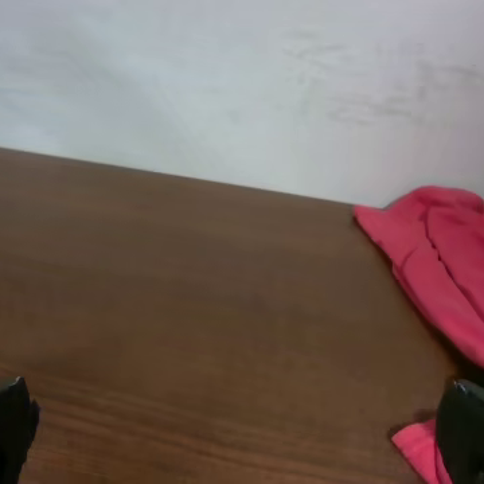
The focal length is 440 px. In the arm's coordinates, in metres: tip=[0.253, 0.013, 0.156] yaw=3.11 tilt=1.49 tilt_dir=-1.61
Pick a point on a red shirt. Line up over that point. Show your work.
Red shirt: pixel (481, 296)
Where the gripper would land: below the image
Gap right in the image: about 0.253 m
Gap up in the image: about 0.275 m
Image right, in the arm's axes = (cos(yaw), sin(yaw)) = (cos(3.11), sin(3.11)) = (-1.000, 0.032)
Image up, in the arm's axes = (-sin(yaw), cos(yaw)) = (-0.032, -1.000)
Move = gap right * image right + gap up * image up = 0.253 * (-1.000, 0.032) + 0.275 * (-0.032, -1.000) = (-0.262, -0.267) m
New position = tip + move = (0.253, 0.013) + (-0.262, -0.267) = (-0.009, -0.254) m
Distance to move = sqrt((-0.262)^2 + (-0.267)^2) = 0.374 m
Lined up already (within 0.02 m)? 0.374 >= 0.02, so no
